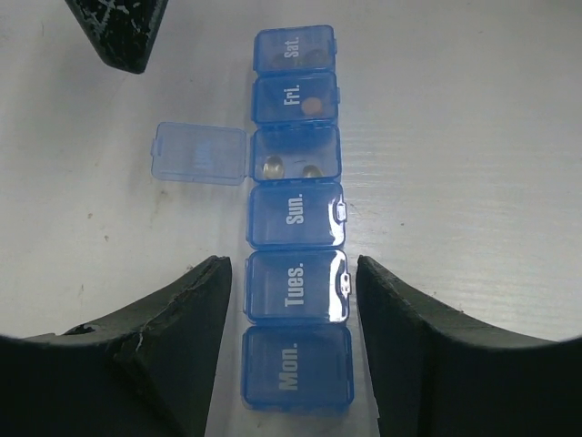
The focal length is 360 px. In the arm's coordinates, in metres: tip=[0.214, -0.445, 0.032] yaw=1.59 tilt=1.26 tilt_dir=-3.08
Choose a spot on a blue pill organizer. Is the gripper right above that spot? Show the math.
Blue pill organizer: pixel (294, 49)
Spot straight below the gripper: (291, 265)
Gap right in the image ≈ 0.002 m
Gap up in the image ≈ 0.102 m
Image right, in the arm's axes = (cos(yaw), sin(yaw)) = (cos(1.59), sin(1.59)) = (-0.019, 1.000)
Image up, in the arm's axes = (-sin(yaw), cos(yaw)) = (-1.000, -0.019)
Move = gap right × image right + gap up × image up = 0.002 × (-0.019, 1.000) + 0.102 × (-1.000, -0.019) = (-0.102, 0.000) m
Goal = tip + move = (0.214, -0.445) + (-0.102, 0.000) = (0.112, -0.445) m
Length of the move = √((-0.102)² + 0.000²) = 0.102 m
Lined up (within 0.02 m)? 0.102 ≥ 0.02, so no
